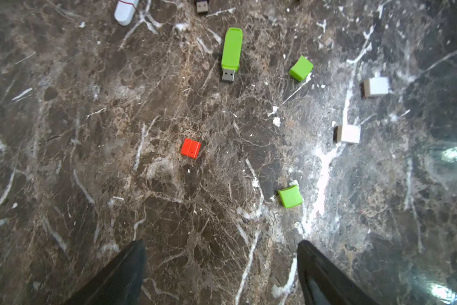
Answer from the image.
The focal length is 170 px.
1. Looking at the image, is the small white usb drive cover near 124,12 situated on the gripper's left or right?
left
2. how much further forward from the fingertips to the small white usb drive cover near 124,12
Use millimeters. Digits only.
179
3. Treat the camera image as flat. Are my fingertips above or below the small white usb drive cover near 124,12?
below
